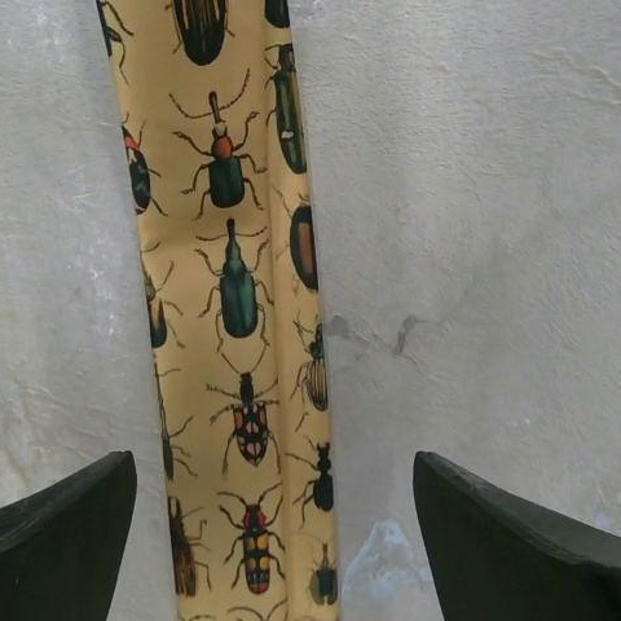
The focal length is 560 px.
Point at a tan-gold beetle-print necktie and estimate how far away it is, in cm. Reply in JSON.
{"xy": [201, 52], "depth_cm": 13.0}
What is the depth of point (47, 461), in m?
0.18
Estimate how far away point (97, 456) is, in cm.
17.5
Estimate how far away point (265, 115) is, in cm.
13.8
